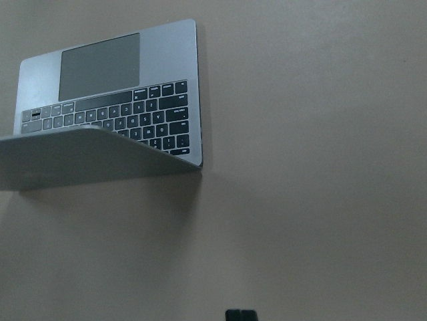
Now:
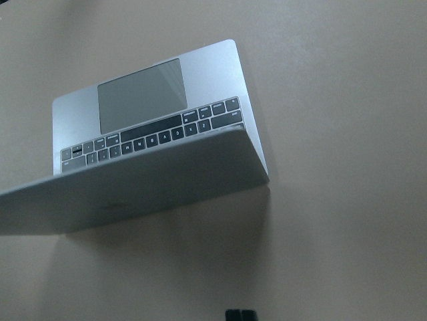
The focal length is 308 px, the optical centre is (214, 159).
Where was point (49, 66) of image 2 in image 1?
[22, 25]
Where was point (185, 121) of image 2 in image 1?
[135, 98]
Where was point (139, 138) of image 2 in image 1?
[91, 110]
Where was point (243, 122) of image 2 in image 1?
[188, 106]
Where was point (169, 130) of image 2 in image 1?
[119, 105]
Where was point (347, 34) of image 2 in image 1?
[305, 27]
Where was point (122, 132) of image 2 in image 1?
[77, 102]
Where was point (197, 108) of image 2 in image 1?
[148, 87]
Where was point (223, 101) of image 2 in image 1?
[173, 82]
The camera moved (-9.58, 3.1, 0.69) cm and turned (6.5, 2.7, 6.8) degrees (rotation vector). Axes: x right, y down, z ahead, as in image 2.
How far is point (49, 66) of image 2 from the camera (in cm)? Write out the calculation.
Same point in image 1: (22, 25)
Lens distortion: small
Without the rotation = (22, 25) rotated by (-6.5, -2.7, -6.8) degrees = (-3, 85)
Parallax in x = -3 − 49 = -52 px
Pixels from centre = -3 − 214 = -217 px
Depth = (focal length × move right − pixels from centre × move ahead) / parallax = (308 × (-9.58) − (-217) × 0.69) / (-52) = (-2950.64 − (-149.73)) / (-52) = -2800.91 / (-52) = 53.9 cm
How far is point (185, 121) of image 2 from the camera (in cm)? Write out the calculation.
Same point in image 1: (135, 98)
Lens distortion: small
Without the rotation = (135, 98) rotated by (-6.5, -2.7, -6.8) degrees = (116, 144)
Parallax in x = 116 − 185 = -69 px
Pixels from centre = 116 − 214 = -98 px
Depth = (focal length × move right − pixels from centre × move ahead) / parallax = (308 × (-9.58) − (-98) × 0.69) / (-69) = (-2950.64 − (-67.62)) / (-69) = -2883.02 / (-69) = 41.8 cm
